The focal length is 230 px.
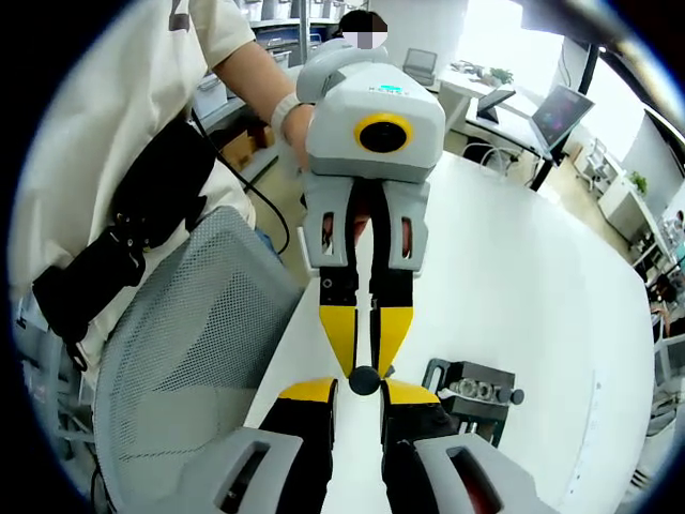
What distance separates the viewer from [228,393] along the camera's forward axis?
262 millimetres

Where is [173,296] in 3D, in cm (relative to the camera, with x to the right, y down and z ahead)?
(-18.7, 2.5, 18.0)

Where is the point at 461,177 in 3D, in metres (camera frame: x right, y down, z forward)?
(0.250, -0.220, 0.452)

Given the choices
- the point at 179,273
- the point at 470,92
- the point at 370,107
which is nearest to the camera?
the point at 370,107

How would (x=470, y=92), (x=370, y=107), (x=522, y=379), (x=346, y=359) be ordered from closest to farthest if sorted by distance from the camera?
(x=370, y=107), (x=346, y=359), (x=522, y=379), (x=470, y=92)

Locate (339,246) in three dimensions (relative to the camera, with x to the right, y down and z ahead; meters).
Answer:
(-0.008, -0.015, 0.132)

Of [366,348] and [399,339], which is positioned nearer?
[399,339]

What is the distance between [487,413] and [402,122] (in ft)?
0.915

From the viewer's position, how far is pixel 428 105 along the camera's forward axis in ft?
0.269

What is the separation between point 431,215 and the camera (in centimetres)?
38.3

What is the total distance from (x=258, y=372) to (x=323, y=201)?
0.961 feet

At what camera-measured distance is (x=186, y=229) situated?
0.173 meters

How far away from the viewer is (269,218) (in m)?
1.359

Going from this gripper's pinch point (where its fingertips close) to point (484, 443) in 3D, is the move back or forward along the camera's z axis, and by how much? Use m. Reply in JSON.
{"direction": "back", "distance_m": 0.082}

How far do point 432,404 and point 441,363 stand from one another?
20.6 cm

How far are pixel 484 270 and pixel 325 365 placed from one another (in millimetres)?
282

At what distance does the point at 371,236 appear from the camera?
1.159ft

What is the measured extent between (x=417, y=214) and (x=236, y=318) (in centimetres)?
23.9

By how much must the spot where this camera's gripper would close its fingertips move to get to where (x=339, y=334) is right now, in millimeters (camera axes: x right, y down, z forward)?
(-13, -25, 5)

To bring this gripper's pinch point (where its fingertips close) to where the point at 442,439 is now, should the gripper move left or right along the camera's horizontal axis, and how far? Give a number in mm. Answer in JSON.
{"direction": "right", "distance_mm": 22}

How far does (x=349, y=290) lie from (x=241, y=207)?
206 mm

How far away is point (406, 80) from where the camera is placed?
0.298 ft

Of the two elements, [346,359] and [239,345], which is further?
[239,345]

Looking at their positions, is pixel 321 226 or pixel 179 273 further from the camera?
pixel 179 273

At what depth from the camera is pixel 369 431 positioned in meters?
0.219

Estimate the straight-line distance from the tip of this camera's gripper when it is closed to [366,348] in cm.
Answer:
14.9

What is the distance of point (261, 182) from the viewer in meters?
1.552
